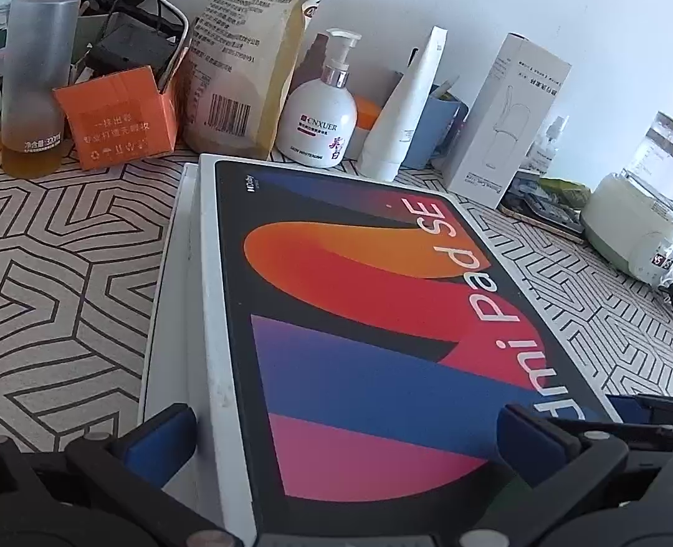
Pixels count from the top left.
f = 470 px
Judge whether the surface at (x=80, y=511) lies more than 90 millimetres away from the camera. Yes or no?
No.
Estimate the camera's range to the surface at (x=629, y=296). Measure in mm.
Approx. 536 millimetres.
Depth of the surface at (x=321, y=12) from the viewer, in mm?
Approx. 492 millimetres.
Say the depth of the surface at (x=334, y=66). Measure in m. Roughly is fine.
Approx. 0.44 metres.
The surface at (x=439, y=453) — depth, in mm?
Approx. 132 millimetres.
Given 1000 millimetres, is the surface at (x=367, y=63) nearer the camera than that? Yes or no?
Yes.
